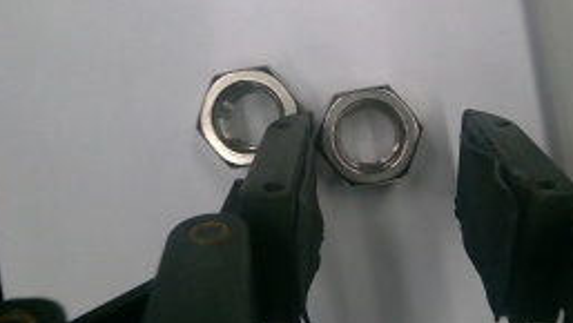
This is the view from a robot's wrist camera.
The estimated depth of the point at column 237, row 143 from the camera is 0.110 meters.
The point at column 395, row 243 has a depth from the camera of 0.113 meters.
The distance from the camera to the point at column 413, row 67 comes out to 0.109 meters.
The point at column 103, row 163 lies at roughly 0.121 meters from the camera.
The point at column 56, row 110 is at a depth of 0.122 meters.
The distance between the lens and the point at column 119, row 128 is 0.120 meters.
